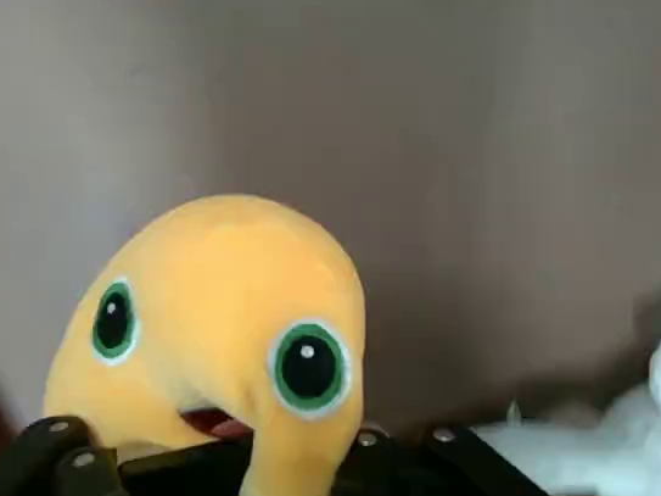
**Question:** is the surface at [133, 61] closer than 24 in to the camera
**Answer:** yes

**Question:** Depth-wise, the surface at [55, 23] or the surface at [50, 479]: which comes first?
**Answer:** the surface at [50, 479]

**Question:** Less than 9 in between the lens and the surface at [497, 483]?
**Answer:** yes

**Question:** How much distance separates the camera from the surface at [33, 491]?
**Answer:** roughly 3.5 in

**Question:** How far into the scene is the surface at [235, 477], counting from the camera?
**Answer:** roughly 3.4 in

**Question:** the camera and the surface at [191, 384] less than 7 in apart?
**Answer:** yes

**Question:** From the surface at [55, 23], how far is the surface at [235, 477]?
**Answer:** roughly 10.1 in

